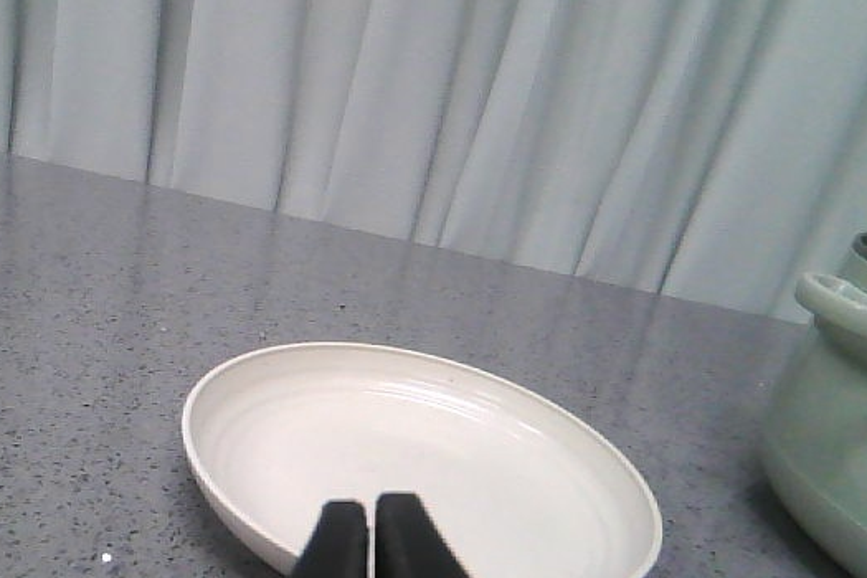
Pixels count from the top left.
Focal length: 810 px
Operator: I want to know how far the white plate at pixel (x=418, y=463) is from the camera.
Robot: 36.7 centimeters
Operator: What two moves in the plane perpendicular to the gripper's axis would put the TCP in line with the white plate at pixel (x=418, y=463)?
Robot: 2.8 centimeters right and 11.3 centimeters down
